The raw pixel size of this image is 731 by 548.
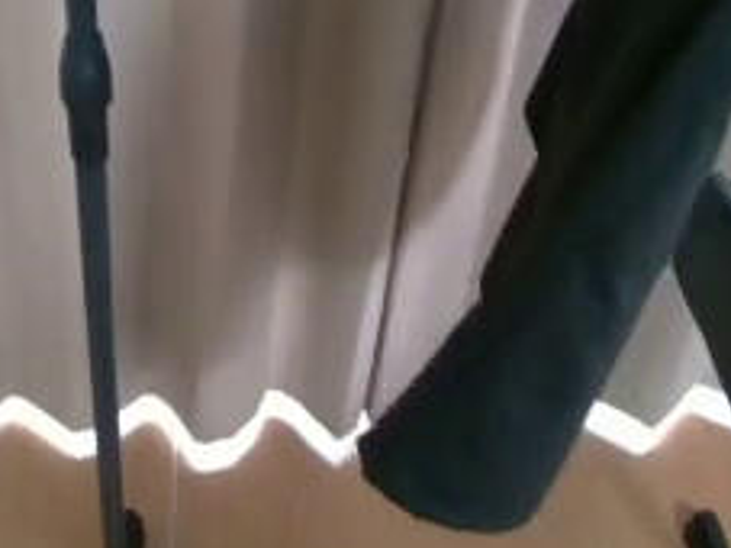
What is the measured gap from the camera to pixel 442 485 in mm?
766

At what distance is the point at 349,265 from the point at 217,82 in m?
0.311

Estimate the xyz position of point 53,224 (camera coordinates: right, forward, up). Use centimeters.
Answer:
(-38.0, 122.5, 6.0)

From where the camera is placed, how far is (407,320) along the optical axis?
137.0cm

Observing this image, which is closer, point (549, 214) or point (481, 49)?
point (549, 214)

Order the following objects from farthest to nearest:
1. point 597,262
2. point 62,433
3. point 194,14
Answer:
point 62,433 > point 194,14 > point 597,262

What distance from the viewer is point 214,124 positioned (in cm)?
113.3

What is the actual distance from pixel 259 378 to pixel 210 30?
548mm

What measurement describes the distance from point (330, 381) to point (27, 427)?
0.480 m

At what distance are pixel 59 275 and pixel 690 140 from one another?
0.866 m

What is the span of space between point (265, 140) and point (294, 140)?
0.036 metres

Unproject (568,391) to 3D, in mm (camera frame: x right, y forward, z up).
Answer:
(135, 738, -81)

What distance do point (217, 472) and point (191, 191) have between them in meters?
0.476

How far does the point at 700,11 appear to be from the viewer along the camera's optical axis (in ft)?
2.032

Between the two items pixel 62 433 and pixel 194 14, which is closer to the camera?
pixel 194 14

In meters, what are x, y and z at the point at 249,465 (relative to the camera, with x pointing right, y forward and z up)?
(-0.172, 1.506, -0.279)

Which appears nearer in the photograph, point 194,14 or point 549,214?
point 549,214

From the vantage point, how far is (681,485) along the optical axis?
1.596 m

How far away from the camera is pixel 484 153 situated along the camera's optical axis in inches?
47.06

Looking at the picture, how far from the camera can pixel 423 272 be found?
4.306 ft

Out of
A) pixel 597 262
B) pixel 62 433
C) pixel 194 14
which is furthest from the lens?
pixel 62 433

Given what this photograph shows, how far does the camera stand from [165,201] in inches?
47.80

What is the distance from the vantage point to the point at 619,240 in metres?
0.676
